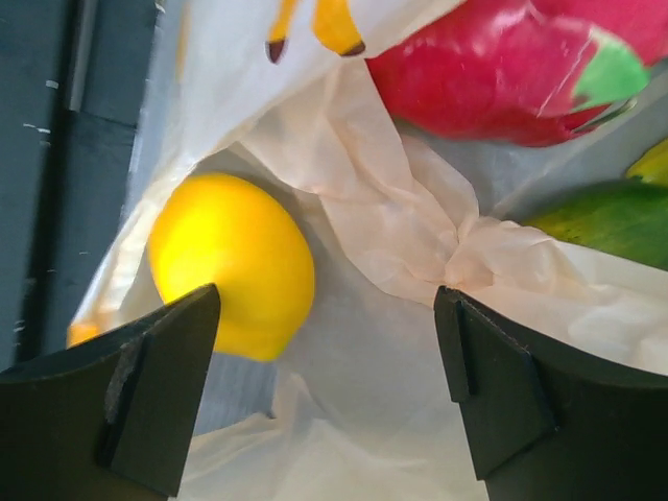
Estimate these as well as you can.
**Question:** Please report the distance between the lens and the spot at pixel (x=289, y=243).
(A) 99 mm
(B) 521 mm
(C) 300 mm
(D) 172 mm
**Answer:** D

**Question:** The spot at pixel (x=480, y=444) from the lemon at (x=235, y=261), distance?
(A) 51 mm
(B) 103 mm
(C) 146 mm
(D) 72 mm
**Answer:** B

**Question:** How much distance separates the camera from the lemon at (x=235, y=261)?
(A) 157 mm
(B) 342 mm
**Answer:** A

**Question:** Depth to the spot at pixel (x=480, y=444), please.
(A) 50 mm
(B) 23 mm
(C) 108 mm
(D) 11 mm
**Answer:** C

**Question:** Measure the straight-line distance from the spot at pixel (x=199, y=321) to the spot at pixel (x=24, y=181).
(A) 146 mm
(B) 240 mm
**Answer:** A

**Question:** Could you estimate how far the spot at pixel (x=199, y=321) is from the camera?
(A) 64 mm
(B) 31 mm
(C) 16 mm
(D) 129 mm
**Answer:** D

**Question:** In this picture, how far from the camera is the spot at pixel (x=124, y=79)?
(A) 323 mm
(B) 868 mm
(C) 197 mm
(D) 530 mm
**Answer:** C

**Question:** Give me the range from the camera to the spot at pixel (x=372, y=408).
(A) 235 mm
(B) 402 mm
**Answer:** A

